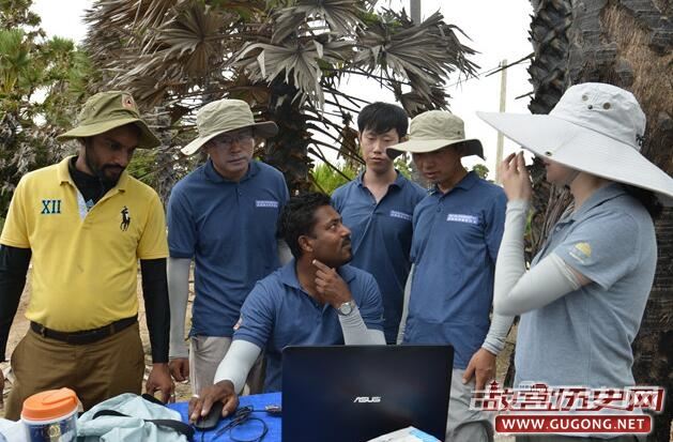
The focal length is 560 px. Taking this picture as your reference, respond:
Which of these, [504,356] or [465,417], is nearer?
[465,417]

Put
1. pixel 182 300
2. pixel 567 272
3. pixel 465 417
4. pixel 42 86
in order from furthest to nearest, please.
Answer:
pixel 42 86 > pixel 182 300 > pixel 465 417 > pixel 567 272

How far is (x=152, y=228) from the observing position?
2340mm

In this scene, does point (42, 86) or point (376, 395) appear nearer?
point (376, 395)

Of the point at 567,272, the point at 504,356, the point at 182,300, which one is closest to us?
the point at 567,272

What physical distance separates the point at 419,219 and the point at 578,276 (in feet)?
3.43

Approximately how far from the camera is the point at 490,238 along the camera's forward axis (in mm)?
2152

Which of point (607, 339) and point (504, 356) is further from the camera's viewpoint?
point (504, 356)

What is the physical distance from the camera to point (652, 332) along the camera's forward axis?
2.43 m

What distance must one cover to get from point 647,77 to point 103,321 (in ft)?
7.89

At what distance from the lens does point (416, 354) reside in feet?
4.41

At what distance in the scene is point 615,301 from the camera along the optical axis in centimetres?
138

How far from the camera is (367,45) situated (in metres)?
4.64

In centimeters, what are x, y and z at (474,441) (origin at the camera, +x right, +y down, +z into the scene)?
(53, 84, 215)

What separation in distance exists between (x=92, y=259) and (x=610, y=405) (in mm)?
1797

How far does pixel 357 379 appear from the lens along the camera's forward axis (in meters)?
1.34

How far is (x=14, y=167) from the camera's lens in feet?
35.1

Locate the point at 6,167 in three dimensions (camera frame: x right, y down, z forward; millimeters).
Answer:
(-6219, -1010, 10641)

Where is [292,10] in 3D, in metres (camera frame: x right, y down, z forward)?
(-0.34, -1.63, 4.35)

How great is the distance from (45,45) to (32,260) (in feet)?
47.7

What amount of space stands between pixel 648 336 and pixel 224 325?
186 cm

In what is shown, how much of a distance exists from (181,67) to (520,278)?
4027mm

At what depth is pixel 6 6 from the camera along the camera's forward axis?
14938 mm
